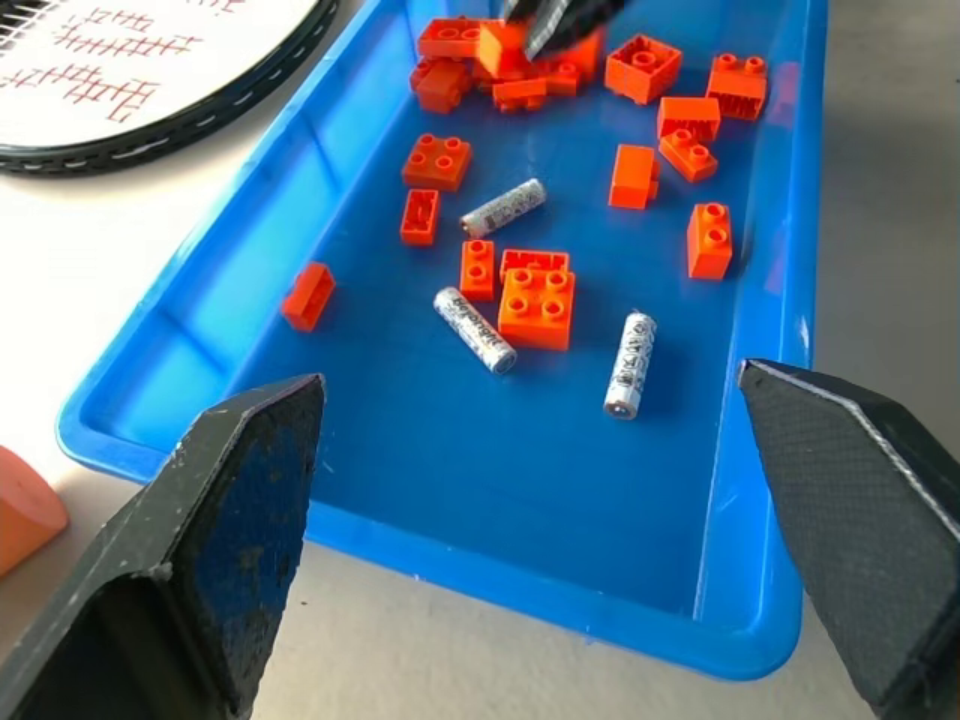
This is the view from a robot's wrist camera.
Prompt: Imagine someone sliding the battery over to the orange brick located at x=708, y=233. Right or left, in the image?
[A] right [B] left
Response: A

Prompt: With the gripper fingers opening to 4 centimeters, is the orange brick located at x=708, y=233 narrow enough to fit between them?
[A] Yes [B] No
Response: A

